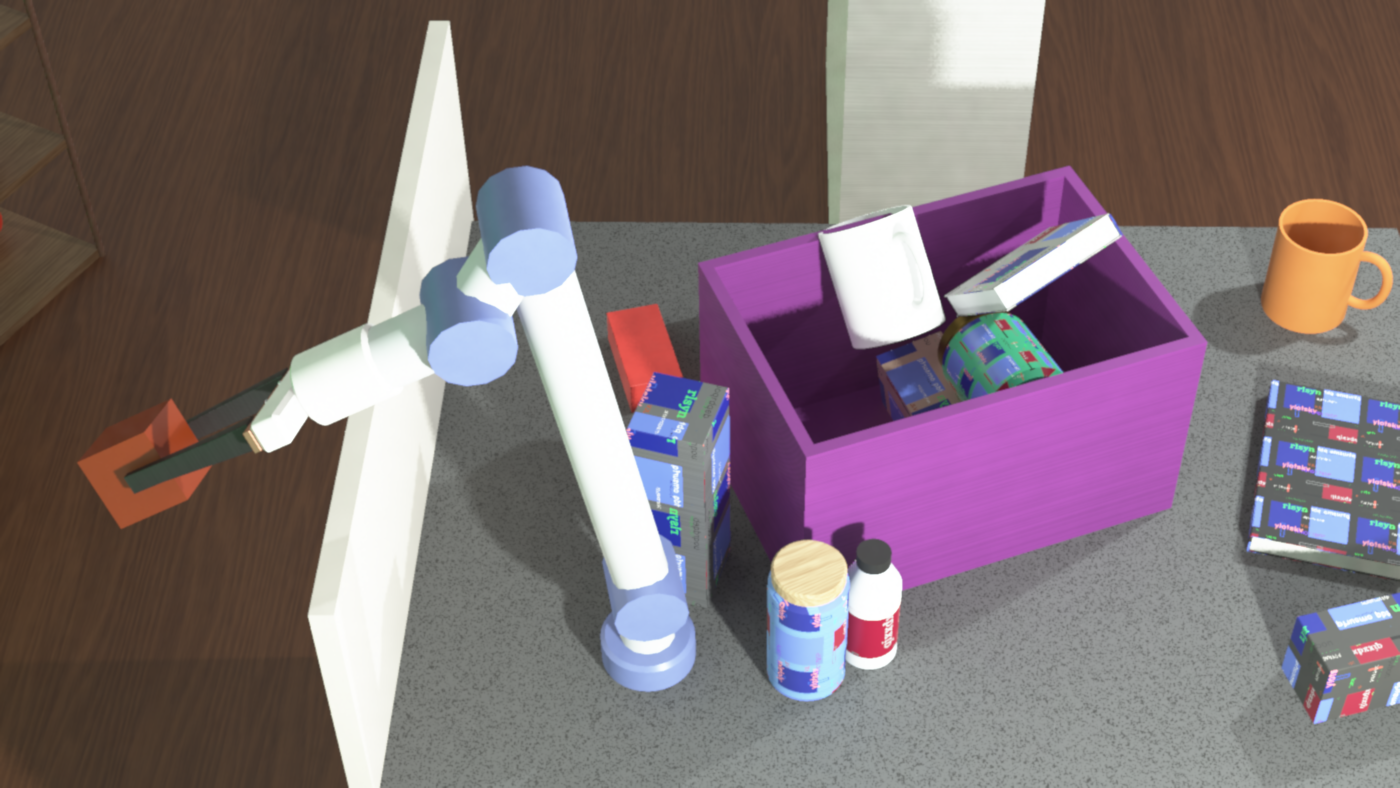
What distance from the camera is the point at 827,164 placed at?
11.842ft

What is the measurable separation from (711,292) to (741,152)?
1.755 meters

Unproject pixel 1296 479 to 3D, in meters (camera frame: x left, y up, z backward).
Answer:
(-0.566, -0.081, -1.998)

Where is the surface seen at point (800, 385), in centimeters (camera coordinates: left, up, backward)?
(-9.9, 0.8, -207.9)

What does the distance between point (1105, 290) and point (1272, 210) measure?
1635mm

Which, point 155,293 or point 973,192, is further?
point 155,293

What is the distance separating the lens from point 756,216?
3517mm

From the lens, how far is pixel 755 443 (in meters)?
1.905

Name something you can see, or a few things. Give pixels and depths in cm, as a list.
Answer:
- block (137, 452): 156.8 cm
- mug (882, 278): 190.9 cm

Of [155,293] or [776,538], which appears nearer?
[776,538]

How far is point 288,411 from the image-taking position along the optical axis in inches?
59.91

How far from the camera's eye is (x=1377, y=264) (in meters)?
2.111

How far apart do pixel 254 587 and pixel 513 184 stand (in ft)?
5.291

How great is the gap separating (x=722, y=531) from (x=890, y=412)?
0.846 feet

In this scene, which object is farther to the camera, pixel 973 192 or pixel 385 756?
pixel 973 192

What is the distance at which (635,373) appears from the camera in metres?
2.088

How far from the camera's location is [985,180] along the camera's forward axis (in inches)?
114.36

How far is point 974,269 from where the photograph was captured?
2.054 meters
